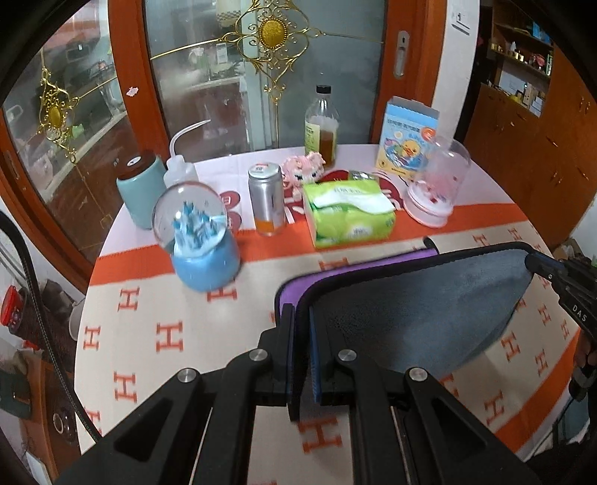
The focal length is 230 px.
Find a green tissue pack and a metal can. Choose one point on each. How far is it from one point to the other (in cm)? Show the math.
Green tissue pack: pixel (343, 211), depth: about 33.0 cm
Metal can: pixel (266, 187), depth: about 32.1 cm
Difference in the image plane: about 11.7 cm
Depth difference = 33.0 - 32.1 = 0.9 cm
Distance = sqrt(difference in the image plane^2 + depth difference^2) = sqrt(11.7^2 + 0.9^2) = 11.7 cm
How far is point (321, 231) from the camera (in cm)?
33.6
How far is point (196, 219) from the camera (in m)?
0.261
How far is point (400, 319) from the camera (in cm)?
15.5
